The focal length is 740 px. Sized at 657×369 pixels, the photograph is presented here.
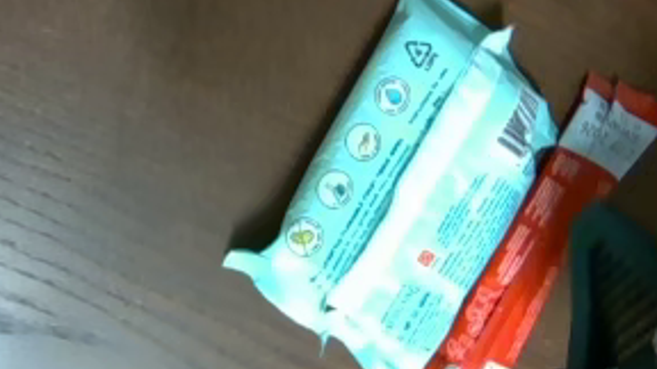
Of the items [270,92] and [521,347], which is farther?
[521,347]

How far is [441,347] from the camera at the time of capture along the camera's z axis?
279 millimetres

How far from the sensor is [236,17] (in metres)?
0.260

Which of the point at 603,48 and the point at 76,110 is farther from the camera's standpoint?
the point at 603,48

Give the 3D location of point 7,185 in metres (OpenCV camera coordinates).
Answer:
(-0.113, 0.001, 0.248)

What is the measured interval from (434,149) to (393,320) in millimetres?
61

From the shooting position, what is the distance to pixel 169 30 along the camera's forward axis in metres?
0.255

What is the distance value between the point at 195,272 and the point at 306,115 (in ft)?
0.232

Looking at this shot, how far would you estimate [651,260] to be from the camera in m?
0.220

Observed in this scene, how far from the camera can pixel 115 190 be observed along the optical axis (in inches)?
10.15

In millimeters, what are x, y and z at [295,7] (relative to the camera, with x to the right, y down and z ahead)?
(-13, -64, 265)

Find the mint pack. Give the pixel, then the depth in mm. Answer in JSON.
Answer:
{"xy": [409, 194], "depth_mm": 260}

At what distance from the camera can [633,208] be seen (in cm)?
31.2

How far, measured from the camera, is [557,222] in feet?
0.957

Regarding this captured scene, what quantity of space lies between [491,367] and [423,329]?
36 mm

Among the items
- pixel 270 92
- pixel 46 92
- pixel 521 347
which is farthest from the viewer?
pixel 521 347

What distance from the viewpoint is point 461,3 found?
281 millimetres

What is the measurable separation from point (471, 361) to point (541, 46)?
12.1 cm
